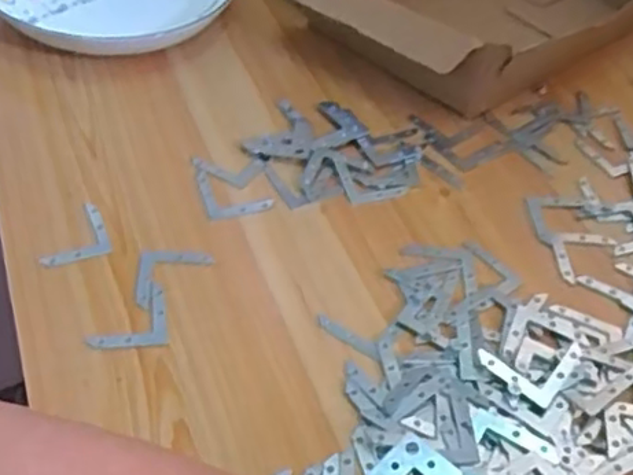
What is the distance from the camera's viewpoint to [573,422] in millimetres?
403

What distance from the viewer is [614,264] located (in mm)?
496

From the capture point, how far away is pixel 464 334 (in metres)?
0.437

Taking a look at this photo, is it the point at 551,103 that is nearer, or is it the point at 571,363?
the point at 571,363

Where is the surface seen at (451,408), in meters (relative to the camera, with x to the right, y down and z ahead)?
(0.067, 0.085, 0.400)

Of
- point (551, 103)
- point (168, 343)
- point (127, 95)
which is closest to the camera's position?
point (168, 343)

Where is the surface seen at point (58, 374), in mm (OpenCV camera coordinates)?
(-129, 69, 392)

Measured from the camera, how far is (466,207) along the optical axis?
0.520 meters

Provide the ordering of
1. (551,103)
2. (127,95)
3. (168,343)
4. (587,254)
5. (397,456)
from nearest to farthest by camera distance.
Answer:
(397,456)
(168,343)
(587,254)
(127,95)
(551,103)

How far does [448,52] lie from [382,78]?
0.203 feet

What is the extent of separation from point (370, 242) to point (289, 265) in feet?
0.180

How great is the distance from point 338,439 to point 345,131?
0.797 ft

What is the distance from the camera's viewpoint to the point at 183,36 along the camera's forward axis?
0.593 metres

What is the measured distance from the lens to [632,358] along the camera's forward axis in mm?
438

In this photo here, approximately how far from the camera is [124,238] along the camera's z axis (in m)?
0.462

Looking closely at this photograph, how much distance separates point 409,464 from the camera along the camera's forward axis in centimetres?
37.2

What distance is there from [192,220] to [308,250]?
73mm

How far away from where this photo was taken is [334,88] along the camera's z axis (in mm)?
595

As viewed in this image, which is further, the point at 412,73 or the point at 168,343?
the point at 412,73

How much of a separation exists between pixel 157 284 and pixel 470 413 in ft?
0.589

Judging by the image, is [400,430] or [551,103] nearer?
[400,430]

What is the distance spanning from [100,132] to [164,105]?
51 mm

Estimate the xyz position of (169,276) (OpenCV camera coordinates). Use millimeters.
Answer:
(-82, 22, 441)
